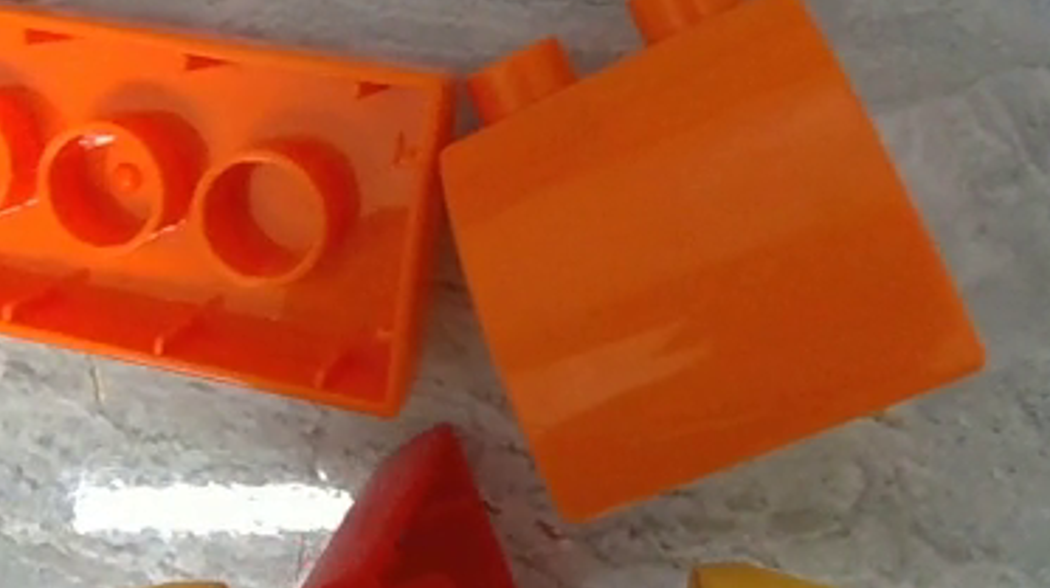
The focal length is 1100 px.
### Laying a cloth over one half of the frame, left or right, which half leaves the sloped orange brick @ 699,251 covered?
Right.

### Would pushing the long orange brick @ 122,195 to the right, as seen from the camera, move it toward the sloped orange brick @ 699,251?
Yes.

